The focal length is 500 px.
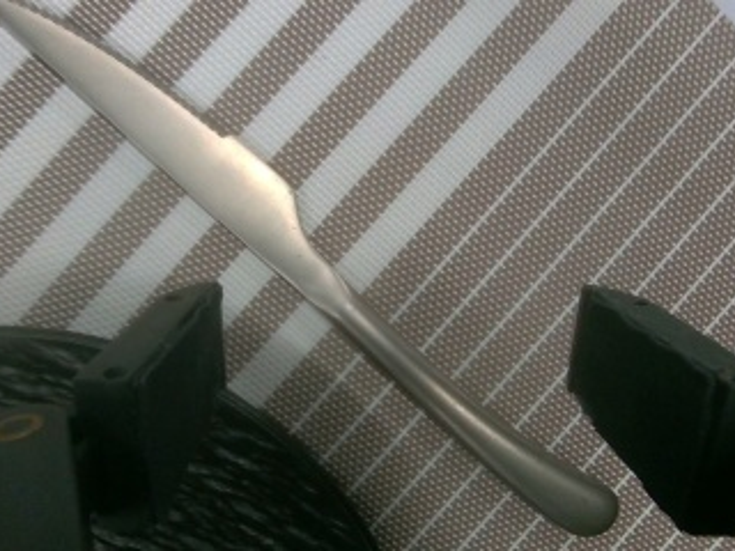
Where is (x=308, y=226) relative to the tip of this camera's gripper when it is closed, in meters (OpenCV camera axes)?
(-0.022, -0.021, 0.035)

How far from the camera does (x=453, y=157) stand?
0.15 m

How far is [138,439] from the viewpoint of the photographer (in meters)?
0.06

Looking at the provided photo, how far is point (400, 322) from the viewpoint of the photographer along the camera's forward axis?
15.2 cm

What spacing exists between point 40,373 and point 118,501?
0.07 m

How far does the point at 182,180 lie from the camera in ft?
0.47

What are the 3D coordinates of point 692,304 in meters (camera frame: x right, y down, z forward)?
(0.102, 0.009, 0.160)

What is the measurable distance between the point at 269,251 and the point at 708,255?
5.38 inches

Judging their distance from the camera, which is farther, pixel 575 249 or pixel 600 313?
pixel 575 249

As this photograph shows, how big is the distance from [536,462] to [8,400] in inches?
5.87

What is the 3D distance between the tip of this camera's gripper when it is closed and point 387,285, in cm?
3.8

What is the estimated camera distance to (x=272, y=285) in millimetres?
147

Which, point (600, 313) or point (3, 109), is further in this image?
point (3, 109)

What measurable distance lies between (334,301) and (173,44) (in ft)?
0.28

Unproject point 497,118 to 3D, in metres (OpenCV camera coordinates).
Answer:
(0.039, -0.047, 0.151)

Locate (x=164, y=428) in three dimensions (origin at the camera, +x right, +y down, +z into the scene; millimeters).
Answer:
(-29, 22, 71)

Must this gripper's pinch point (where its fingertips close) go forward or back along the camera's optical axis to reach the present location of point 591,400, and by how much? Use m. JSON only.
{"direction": "back", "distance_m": 0.018}

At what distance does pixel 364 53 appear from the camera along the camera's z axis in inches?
5.74

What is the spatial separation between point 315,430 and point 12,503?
4.21 inches

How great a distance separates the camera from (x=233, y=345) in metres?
0.15

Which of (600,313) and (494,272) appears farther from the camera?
(494,272)

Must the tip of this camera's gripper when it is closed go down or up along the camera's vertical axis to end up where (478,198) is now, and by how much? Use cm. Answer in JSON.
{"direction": "up", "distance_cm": 3.0}

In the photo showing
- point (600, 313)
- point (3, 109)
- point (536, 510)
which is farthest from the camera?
point (536, 510)

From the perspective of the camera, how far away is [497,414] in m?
0.16

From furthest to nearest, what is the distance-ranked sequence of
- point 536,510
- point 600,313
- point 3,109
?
point 536,510, point 3,109, point 600,313

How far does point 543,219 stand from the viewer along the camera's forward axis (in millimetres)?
154

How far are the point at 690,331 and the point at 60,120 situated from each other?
15.9 cm
